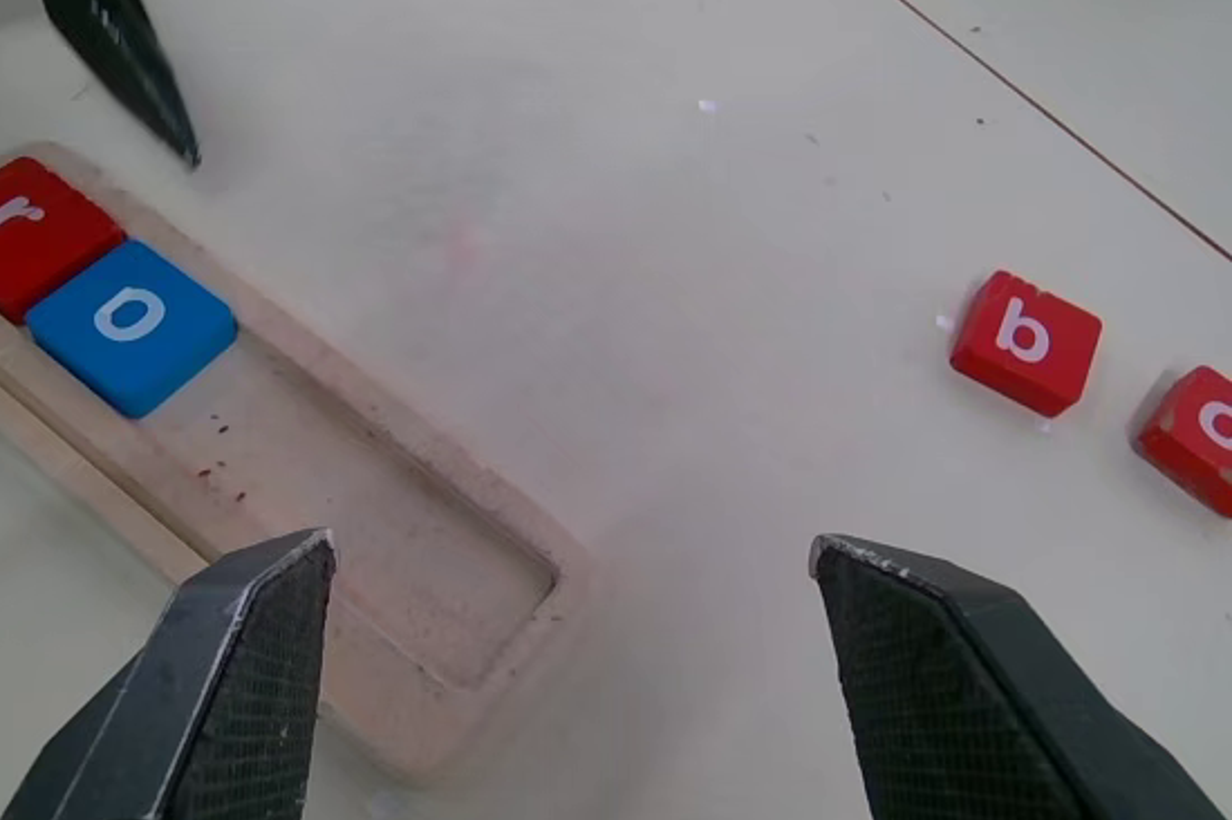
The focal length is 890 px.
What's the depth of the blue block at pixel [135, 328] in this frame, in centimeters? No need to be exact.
Somewhere near 19 centimeters.
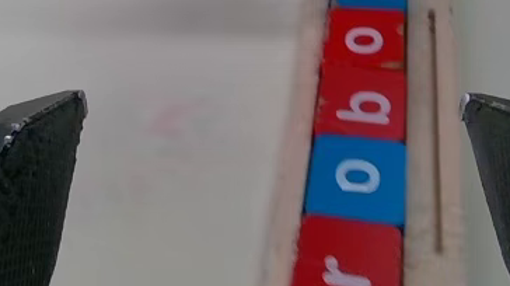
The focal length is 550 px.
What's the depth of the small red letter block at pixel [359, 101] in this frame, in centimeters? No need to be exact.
Somewhere near 20 centimeters.
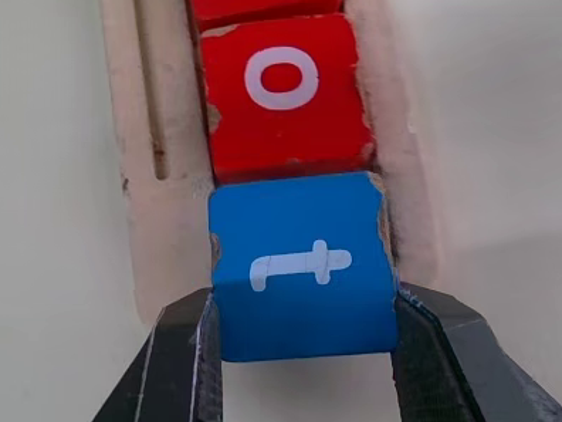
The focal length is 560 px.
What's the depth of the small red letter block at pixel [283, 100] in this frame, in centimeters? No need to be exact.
Somewhere near 11 centimeters.
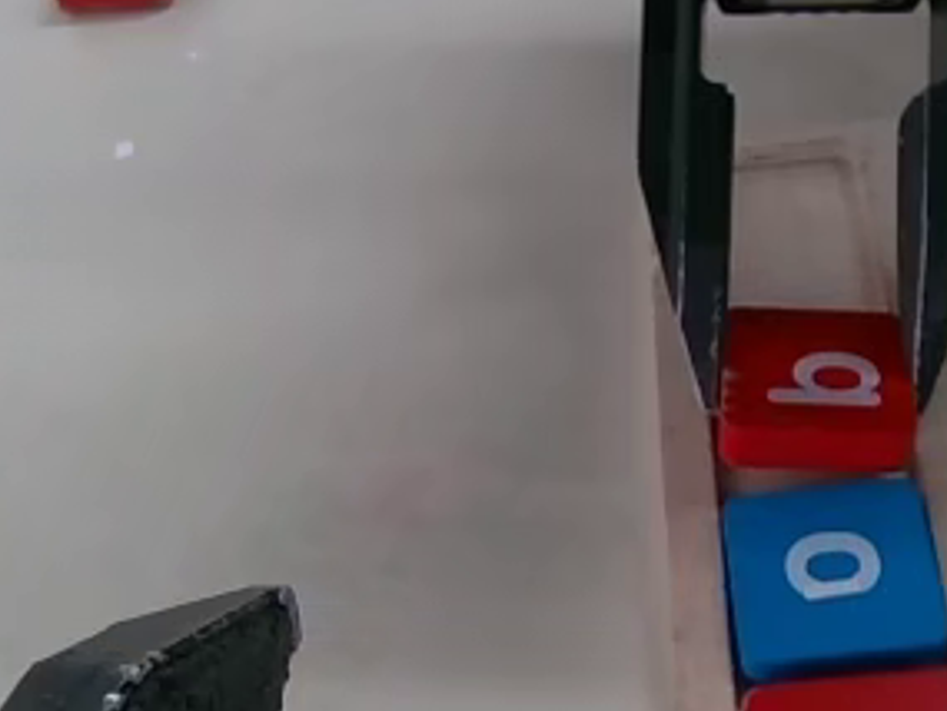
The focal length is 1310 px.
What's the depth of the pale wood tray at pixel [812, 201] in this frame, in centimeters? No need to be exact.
Somewhere near 24 centimeters.
